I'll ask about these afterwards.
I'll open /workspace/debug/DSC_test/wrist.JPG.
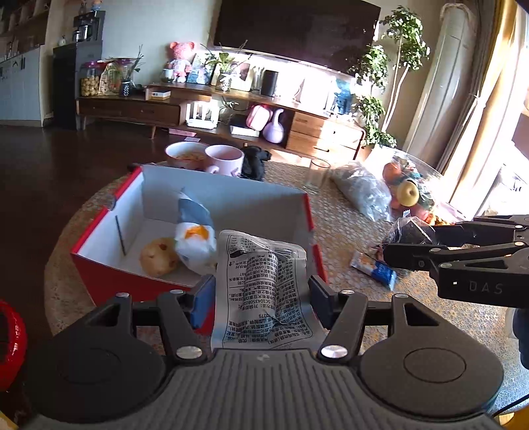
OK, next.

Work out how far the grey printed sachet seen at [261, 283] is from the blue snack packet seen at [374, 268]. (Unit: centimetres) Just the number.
35.0
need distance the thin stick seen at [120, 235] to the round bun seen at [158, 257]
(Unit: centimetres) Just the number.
7.8
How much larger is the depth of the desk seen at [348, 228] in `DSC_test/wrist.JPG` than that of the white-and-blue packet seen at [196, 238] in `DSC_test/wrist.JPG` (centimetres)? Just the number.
23.2
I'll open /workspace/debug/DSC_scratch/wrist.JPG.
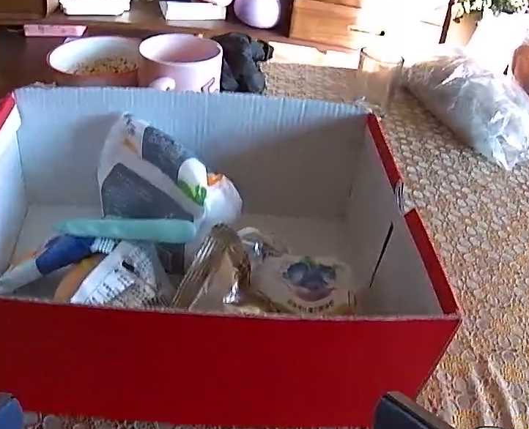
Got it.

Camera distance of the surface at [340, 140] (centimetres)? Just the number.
42.7
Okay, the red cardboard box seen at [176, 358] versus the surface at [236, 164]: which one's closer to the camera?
red cardboard box seen at [176, 358]
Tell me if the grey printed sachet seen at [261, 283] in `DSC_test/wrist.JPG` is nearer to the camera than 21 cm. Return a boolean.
True
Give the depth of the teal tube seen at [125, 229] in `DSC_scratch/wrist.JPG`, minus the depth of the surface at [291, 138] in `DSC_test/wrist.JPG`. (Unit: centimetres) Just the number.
-136.6
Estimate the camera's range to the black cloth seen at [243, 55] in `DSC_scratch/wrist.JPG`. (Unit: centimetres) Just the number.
63.7
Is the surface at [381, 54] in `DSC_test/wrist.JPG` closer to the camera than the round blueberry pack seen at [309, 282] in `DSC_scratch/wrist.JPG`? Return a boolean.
False
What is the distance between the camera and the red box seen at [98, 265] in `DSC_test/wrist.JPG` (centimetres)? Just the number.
20.3
